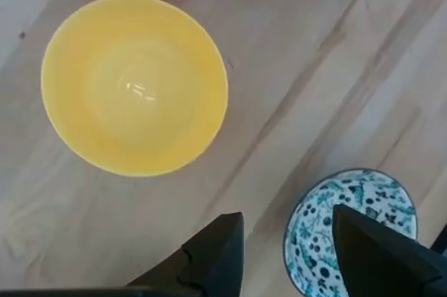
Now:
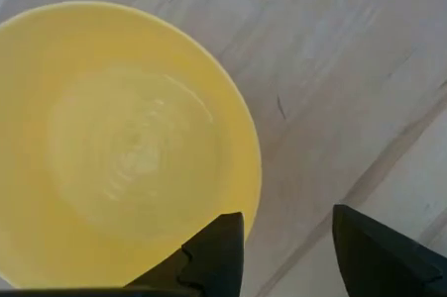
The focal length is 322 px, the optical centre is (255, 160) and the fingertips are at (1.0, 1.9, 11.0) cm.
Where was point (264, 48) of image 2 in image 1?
[219, 26]
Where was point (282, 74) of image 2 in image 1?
[231, 41]
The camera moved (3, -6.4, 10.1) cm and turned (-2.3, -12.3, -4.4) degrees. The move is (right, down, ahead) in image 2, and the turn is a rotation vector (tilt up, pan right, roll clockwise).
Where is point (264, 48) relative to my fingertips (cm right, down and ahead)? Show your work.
Match in image 1: (219, 26)
Lens distortion: small
With the camera's turn undone = (219, 26) rotated by (2.3, 12.3, 4.4) degrees = (299, 10)
Disparity in y = 10 - 48 = -38 px
Pixels from centre = 10 - 160 = -150 px
Depth = (focal length * move down - pixels from centre * move ahead) / disparity = (322 * (-6.4) - (-150) * 10.1) / (-38) = (-2060.8 - (-1515)) / (-38) = -545.8 / (-38) = 14.4 cm
Right of the camera = (x - centre x) * depth / focal length = (264 - 255) * 14.4 / 322 = 0.4 cm
Down from the camera = (y - centre y) * depth / focal length = (48 - 160) * 14.4 / 322 = -5.0 cm
Offset = (right, down, depth) - fingertips = (0.4, -5.0, 14.4) - (1.0, 1.9, 11.0) = (-0.6, -6.9, 3.4) cm
Would the fingertips close on that exact spot? no
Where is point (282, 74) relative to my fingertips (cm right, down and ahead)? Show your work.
Match in image 1: (231, 41)
Lens distortion: small
With the camera's turn undone = (231, 41) rotated by (2.3, 12.3, 4.4) degrees = (311, 26)
Disparity in y = 26 - 74 = -48 px
Pixels from centre = 26 - 160 = -134 px
Depth = (focal length * move down - pixels from centre * move ahead) / disparity = (322 * (-6.4) - (-134) * 10.1) / (-48) = (-2060.8 - (-1353.4)) / (-48) = -707.4 / (-48) = 14.7 cm
Right of the camera = (x - centre x) * depth / focal length = (282 - 255) * 14.7 / 322 = 1.2 cm
Down from the camera = (y - centre y) * depth / focal length = (74 - 160) * 14.7 / 322 = -3.9 cm
Offset = (right, down, depth) - fingertips = (1.2, -3.9, 14.7) - (1.0, 1.9, 11.0) = (0.2, -5.8, 3.7) cm
Would the fingertips close on that exact spot? no
